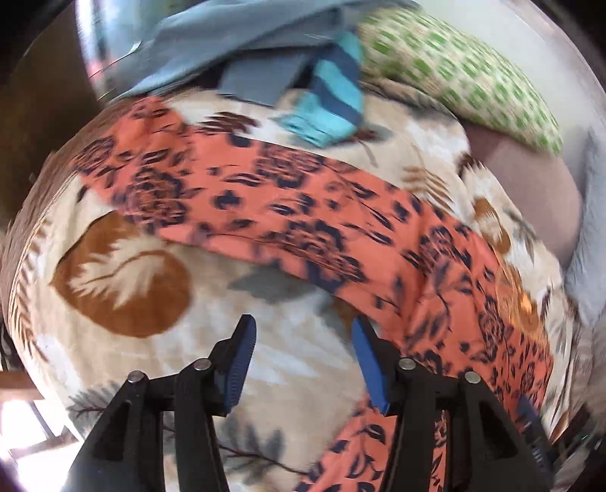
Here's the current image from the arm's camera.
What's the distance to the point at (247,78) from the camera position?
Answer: 243 millimetres
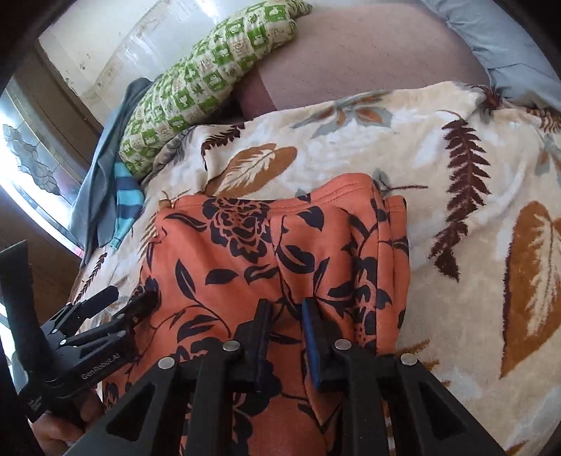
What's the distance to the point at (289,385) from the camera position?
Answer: 98 millimetres
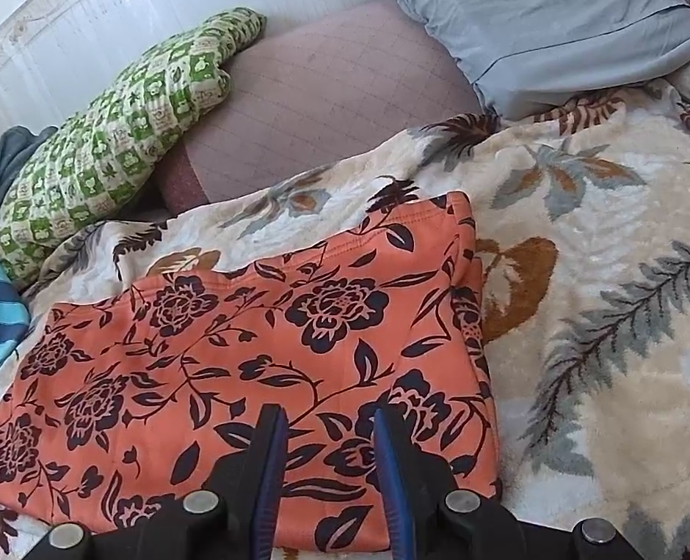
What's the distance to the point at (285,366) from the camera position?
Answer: 298 millimetres
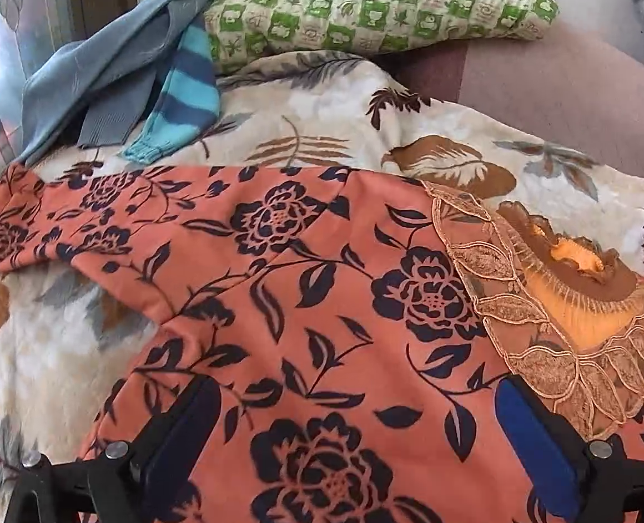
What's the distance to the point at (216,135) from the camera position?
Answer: 347 millimetres
